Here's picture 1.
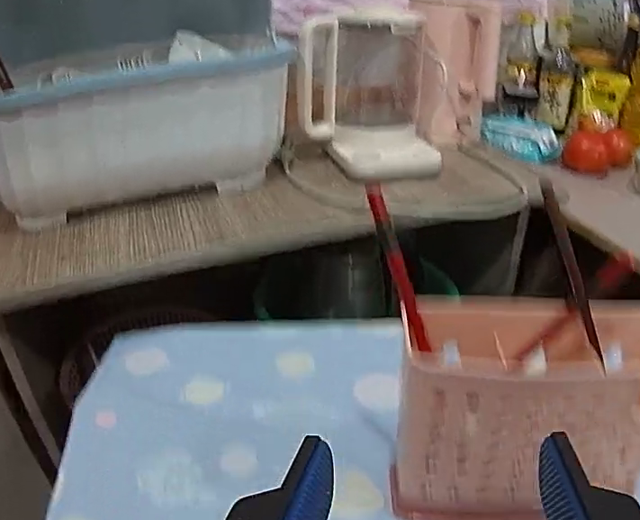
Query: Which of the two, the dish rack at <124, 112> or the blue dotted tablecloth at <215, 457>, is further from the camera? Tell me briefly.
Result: My answer is the dish rack.
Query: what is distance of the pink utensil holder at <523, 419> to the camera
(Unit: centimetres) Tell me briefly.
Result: Close to 29.6 cm.
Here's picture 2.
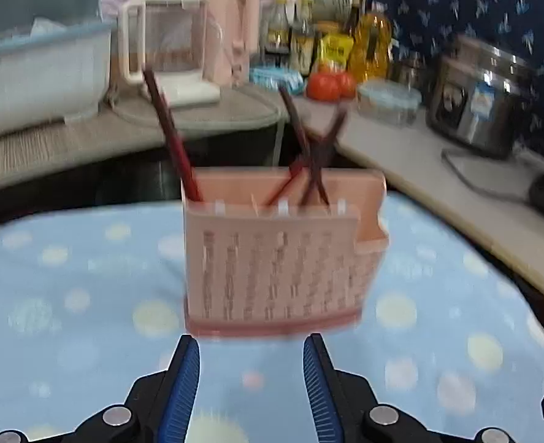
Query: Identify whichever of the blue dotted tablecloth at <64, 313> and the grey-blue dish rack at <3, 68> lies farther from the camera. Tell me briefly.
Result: The grey-blue dish rack sits farther back.
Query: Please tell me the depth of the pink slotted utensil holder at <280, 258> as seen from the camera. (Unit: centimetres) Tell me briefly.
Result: Its depth is about 30.9 cm.
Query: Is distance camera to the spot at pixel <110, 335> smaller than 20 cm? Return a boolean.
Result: False
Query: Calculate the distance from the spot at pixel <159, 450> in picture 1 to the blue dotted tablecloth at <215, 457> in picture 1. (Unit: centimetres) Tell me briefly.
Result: approx 4.8 cm
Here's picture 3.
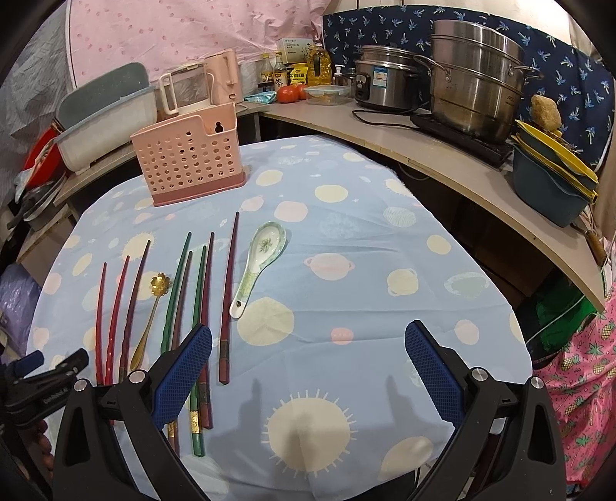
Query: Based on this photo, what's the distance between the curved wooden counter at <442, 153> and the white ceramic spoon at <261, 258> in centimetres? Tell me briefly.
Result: Just about 46.5 cm.
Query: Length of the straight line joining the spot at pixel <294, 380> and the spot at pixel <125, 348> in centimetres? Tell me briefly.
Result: Around 18.2 cm, point to point.
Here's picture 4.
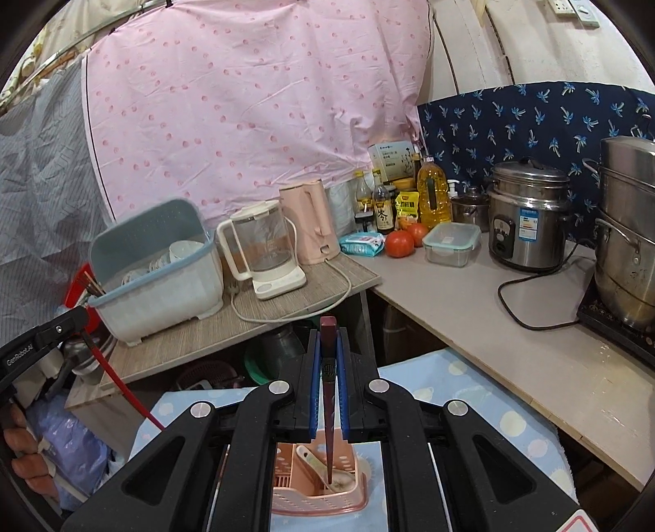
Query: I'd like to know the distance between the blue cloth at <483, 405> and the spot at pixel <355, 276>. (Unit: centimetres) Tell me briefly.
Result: The distance is about 44.2 cm.
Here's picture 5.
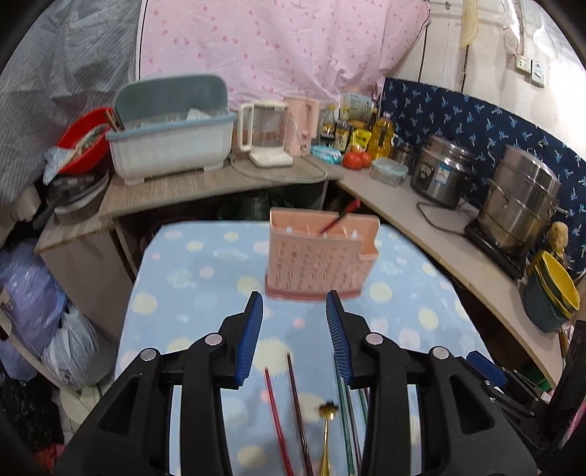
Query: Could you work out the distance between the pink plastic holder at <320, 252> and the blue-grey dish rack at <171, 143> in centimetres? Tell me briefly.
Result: The distance is about 51.6 cm.
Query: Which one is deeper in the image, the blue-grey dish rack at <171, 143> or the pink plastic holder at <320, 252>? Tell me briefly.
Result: The blue-grey dish rack, it's more distant.
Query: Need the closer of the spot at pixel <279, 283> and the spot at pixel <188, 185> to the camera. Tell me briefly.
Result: That's the spot at pixel <279, 283>.
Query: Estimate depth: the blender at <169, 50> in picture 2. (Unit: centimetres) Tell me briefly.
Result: Somewhere near 89.1 cm.
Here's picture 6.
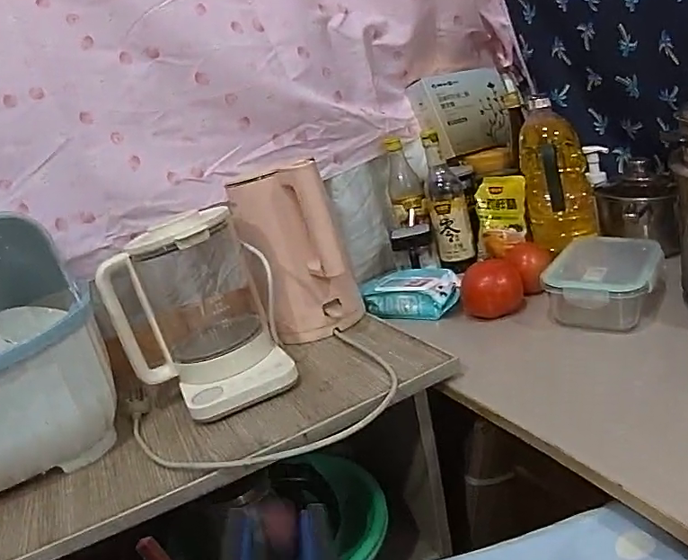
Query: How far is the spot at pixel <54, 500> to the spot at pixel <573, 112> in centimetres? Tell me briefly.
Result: Around 114.5 cm, point to point.
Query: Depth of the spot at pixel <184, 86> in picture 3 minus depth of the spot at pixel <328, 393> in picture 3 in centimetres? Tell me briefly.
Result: About 57.8 cm further away.
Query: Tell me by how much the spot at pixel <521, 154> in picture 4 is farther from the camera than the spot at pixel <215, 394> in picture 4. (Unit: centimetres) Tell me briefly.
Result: That's about 14.6 cm.
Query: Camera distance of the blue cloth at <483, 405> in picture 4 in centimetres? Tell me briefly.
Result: Its depth is about 30.7 cm.
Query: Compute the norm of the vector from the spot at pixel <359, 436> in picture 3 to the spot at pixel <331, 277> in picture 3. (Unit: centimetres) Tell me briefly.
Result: 15.9 cm
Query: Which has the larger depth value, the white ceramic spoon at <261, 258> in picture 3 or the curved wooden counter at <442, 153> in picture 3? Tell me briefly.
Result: the curved wooden counter
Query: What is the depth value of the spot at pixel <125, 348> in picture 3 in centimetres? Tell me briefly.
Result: Close to 18.3 cm.
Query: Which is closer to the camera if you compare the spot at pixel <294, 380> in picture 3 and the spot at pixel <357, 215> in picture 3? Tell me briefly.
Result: The spot at pixel <294, 380> in picture 3, I think.
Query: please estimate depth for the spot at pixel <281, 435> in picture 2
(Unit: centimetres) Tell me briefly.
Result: The depth is 27.4 cm.
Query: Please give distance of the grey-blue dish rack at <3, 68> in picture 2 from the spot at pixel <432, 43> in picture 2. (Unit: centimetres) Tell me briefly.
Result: That's roughly 119.7 cm.
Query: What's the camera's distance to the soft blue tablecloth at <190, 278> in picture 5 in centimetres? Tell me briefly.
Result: Roughly 40.1 cm.
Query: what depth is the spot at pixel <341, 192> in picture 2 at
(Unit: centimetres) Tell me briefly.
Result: It's about 36.2 cm away.
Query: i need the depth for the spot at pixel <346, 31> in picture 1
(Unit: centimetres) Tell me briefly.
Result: Somewhere near 71.6 cm.
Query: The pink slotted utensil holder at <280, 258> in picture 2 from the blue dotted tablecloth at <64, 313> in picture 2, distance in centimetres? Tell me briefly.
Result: Around 23.3 cm.
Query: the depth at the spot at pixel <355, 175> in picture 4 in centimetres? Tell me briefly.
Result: The spot at pixel <355, 175> in picture 4 sits about 95.9 cm away.
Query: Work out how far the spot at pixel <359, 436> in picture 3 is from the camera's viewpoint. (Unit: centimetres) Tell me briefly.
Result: I'd say 14.1 cm.
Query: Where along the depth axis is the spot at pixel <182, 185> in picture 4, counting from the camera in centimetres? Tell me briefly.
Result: It's 68.4 cm away.
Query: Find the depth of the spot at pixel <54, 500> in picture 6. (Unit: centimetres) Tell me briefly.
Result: Roughly 53.5 cm from the viewpoint.
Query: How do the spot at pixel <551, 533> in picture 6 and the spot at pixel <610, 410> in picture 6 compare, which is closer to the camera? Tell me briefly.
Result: I'd say the spot at pixel <551, 533> in picture 6.
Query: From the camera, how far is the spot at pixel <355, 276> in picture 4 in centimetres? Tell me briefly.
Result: It's roughly 65.8 cm from the lens.
